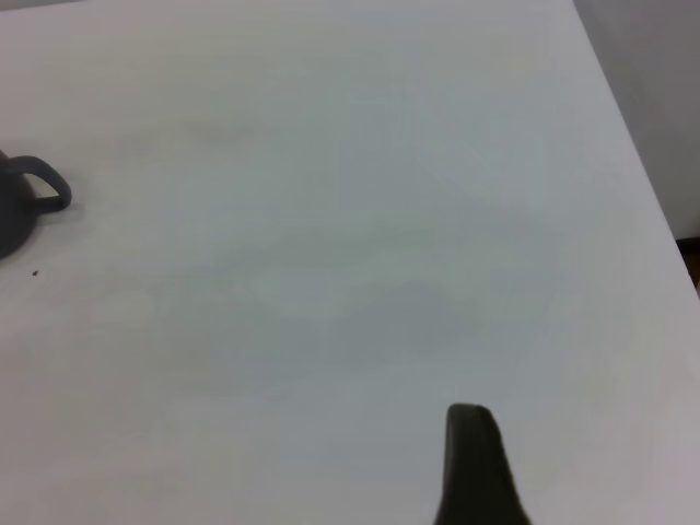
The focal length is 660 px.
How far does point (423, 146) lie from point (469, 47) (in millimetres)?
133

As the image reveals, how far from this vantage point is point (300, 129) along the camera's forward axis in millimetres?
611

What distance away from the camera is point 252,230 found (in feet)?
1.831

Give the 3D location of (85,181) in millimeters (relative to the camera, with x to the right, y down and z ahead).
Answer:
(-225, -76, 585)

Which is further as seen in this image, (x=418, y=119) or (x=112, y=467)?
(x=418, y=119)

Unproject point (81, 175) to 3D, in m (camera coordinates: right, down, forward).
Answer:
(-0.230, -0.081, 0.588)

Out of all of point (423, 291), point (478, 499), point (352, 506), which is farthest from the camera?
point (423, 291)

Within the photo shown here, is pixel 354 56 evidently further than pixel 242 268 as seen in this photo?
Yes

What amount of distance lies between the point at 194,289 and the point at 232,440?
0.418 feet

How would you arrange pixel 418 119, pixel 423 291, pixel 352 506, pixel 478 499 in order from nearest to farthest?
pixel 478 499 → pixel 352 506 → pixel 423 291 → pixel 418 119

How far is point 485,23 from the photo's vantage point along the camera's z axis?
0.676 meters

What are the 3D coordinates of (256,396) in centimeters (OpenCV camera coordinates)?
(-6.4, 9.4, 48.7)

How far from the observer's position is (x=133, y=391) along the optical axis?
0.490 m

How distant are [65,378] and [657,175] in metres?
0.938

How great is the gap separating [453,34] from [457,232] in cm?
23.5

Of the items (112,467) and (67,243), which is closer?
(112,467)

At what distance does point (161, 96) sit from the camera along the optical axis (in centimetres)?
63.2

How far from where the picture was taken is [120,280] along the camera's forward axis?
0.536 metres

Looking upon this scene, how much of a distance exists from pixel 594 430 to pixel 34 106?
558 millimetres

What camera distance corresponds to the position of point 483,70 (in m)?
0.644

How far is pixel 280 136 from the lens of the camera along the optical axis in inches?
23.91

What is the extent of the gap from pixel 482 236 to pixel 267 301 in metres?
0.185

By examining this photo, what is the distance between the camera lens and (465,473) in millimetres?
99
